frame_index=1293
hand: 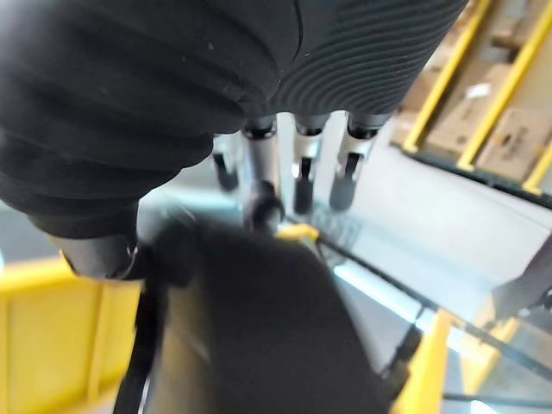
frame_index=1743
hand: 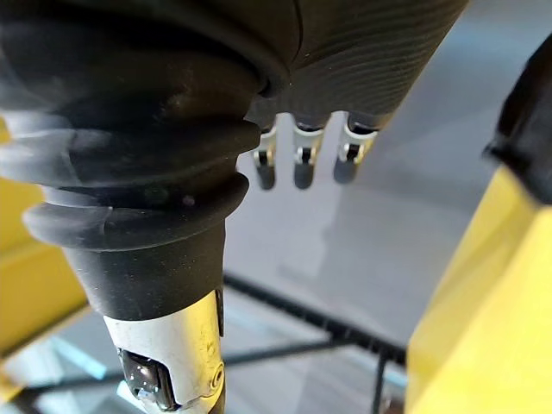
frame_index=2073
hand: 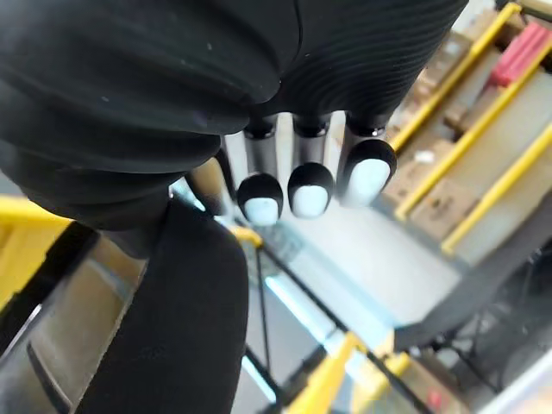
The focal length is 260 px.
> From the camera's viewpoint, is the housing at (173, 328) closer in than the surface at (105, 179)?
nope
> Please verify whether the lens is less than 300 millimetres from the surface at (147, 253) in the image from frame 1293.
yep
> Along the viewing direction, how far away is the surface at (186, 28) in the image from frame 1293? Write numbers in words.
ninety-three millimetres
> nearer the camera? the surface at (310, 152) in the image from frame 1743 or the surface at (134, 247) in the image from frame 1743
the surface at (134, 247) in the image from frame 1743
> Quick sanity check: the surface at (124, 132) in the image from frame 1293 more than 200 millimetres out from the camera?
nope
